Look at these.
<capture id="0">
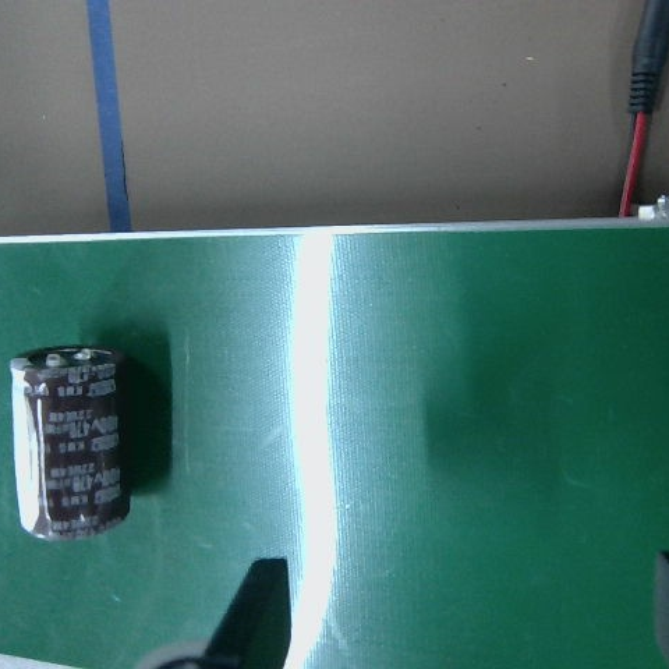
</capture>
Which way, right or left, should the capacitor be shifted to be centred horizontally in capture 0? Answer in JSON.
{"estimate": "right"}

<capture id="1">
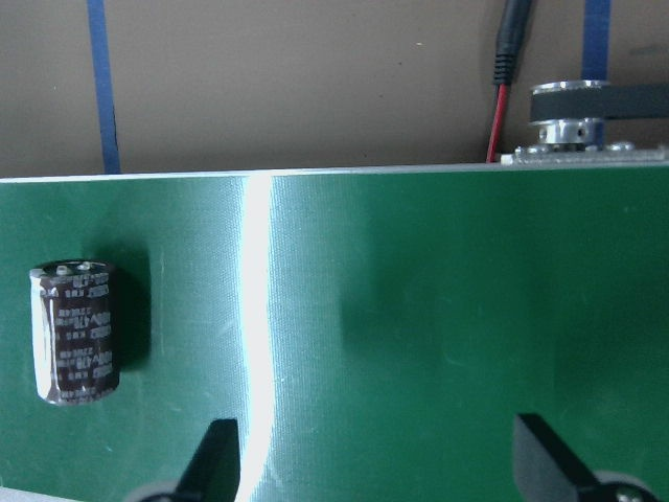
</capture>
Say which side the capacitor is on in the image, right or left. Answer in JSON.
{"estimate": "left"}

